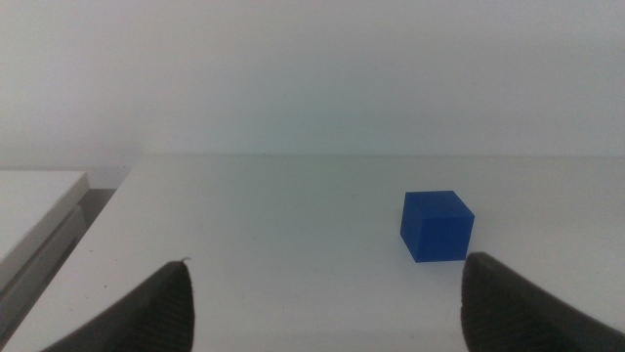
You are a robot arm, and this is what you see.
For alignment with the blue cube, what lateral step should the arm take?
Right: 113 millimeters.
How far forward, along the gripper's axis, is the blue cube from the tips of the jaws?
269 millimeters.
